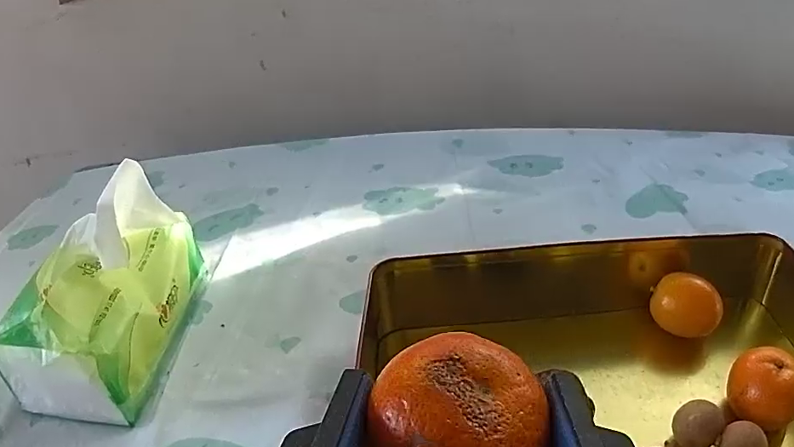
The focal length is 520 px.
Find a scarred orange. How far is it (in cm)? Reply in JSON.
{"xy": [459, 421], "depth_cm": 9.8}
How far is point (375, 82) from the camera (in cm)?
62.7
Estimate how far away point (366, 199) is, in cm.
42.0
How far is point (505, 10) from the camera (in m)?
0.57
